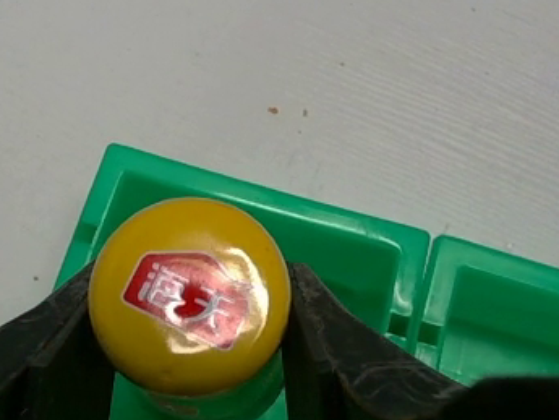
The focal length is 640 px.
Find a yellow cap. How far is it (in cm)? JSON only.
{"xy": [192, 286], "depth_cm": 10.1}
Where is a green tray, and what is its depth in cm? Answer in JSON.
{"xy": [401, 282], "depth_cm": 21.5}
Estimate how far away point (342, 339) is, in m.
0.097
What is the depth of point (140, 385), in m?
0.077
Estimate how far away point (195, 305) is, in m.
0.100
